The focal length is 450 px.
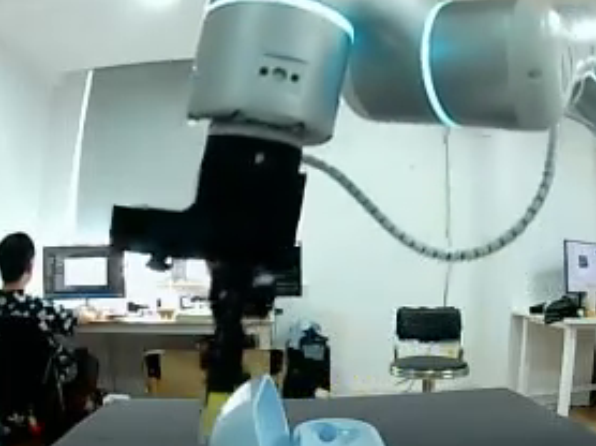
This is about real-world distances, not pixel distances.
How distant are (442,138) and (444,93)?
2914mm

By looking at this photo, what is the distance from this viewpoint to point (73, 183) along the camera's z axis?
301.3cm

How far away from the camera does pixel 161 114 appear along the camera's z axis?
10.118 ft

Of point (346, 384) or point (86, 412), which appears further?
point (346, 384)

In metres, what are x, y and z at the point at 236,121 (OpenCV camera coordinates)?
(-0.035, -0.058, 0.250)

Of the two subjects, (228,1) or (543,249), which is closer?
(228,1)

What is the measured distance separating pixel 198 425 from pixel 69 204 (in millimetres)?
2917

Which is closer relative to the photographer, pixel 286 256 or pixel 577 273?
pixel 286 256

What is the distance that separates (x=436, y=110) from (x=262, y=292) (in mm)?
173

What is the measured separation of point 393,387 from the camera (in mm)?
2761

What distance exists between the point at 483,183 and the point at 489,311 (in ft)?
2.995

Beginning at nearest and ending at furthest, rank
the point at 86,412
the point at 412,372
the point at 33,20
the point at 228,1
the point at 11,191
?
the point at 228,1 → the point at 412,372 → the point at 86,412 → the point at 33,20 → the point at 11,191

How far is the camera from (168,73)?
3.127 m

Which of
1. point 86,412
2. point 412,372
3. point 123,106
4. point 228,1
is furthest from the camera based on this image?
point 123,106

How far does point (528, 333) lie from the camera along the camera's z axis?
258.6 cm

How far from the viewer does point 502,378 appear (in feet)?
8.692

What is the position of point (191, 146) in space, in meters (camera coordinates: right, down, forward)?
(-0.731, -0.542, 3.051)

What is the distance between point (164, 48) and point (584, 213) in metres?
3.190

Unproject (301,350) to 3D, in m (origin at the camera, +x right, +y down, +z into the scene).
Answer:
(0.014, 0.722, 2.498)

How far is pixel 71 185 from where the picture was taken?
301.1 centimetres

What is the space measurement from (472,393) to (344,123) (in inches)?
102.27

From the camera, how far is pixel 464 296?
110.03 inches

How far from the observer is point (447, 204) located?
9.798 ft
